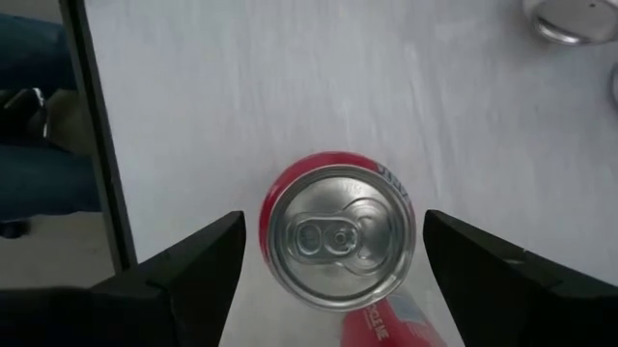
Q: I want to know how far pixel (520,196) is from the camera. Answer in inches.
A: Approx. 9 inches.
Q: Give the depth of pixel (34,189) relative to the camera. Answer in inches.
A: Approx. 19 inches.
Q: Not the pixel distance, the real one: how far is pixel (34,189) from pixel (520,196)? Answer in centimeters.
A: Approx. 63 centimeters.
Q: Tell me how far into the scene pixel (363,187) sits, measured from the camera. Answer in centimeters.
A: Approx. 12 centimeters.
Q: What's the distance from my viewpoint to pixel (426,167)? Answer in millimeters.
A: Approx. 241 millimeters.
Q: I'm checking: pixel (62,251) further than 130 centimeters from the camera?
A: No.
